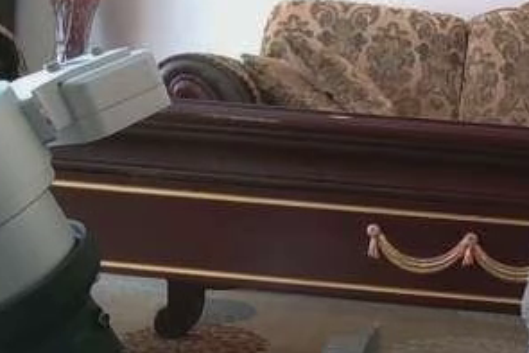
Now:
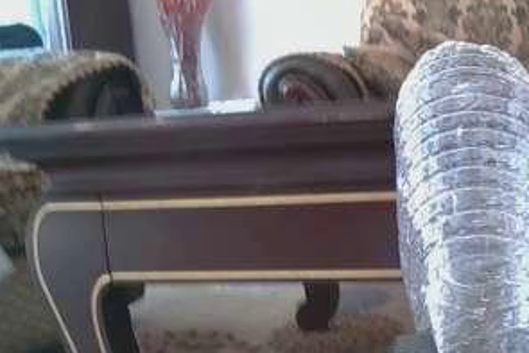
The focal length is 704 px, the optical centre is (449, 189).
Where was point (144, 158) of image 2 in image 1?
hidden
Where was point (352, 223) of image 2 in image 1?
[230, 224]
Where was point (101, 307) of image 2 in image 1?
out of view
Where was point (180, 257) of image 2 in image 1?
hidden
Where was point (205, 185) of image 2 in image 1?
[80, 167]
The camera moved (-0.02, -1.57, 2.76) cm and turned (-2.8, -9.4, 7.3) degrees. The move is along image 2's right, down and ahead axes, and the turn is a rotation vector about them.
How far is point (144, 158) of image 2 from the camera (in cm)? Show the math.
Same point in image 1: hidden, so can't triangulate
Estimated depth ~ 83.8 cm
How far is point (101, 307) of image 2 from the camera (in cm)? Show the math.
Same point in image 1: out of view, so can't triangulate
Estimated depth ~ 89.8 cm
